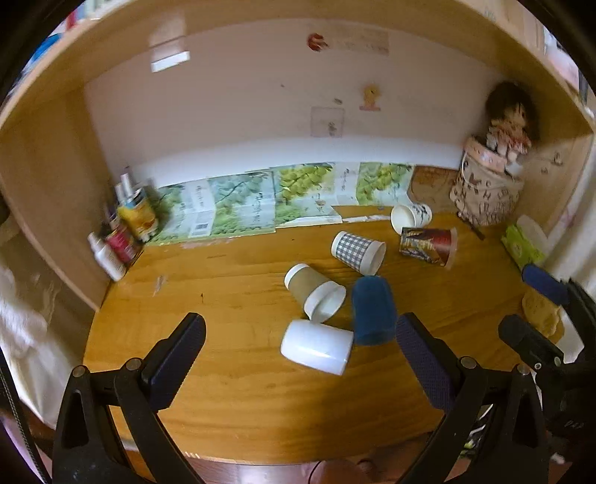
(1) how far is the wooden desk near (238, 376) from the small white cup near (409, 217) in real life
Solution: 0.437 meters.
(2) how far is the checked cup near (357, 250) from the red printed cup near (428, 242) in real life
Solution: 0.143 meters.
(3) how far is the pen tin near (140, 215) from the brown-sleeved paper cup near (315, 292) in real life
Solution: 0.436 meters.
(4) how far is the patterned box near (488, 185) from the blue cup near (372, 311) in real life
Solution: 0.450 meters.
(5) Exceeds 0.14 meters in width: the checked cup near (357, 250)?
Solution: No.
(6) Between the checked cup near (357, 250) and the brown-sleeved paper cup near (315, 292), which is further from where the shot was taken?
Solution: The checked cup.
